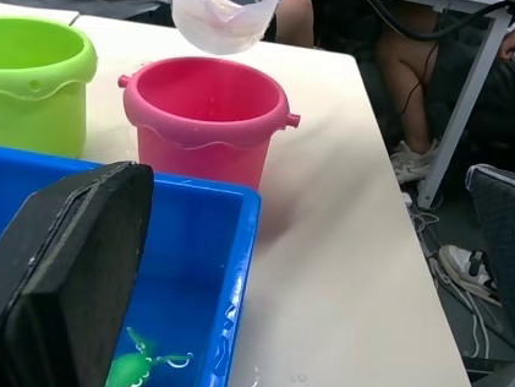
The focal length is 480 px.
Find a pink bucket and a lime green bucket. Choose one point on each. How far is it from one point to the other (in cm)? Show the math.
Pink bucket: pixel (200, 135), depth ≈ 31.2 cm
Lime green bucket: pixel (10, 77), depth ≈ 32.4 cm
Offset in the image plane ≈ 13.7 cm
Depth offset = 32.4 − 31.2 = 1.2 cm
Straight-line distance = √(offset in the image plane² + depth offset²) = √(13.7² + 1.2²) = 13.8 cm
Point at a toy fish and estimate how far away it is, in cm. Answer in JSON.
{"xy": [129, 371], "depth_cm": 23.2}
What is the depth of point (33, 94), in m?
0.335
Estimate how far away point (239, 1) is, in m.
0.390
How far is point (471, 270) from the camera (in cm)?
120.2
